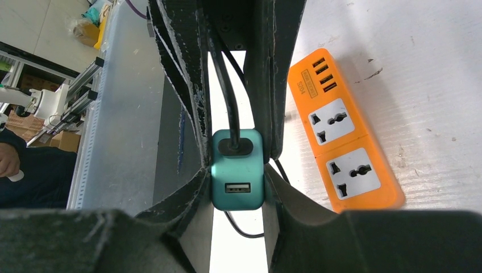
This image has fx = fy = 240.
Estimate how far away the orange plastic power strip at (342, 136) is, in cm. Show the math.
Real size ≈ 5.0 cm
Edges: (312, 151), (367, 124)
Size in the image = √((367 − 312)² + (151 − 124)²) = 61 px
Depth = focal length × real size / size in the image = 240 × 5.0 / 61 = 19.7 cm
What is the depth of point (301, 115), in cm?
23.6
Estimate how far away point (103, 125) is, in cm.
66.0
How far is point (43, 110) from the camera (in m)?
0.88
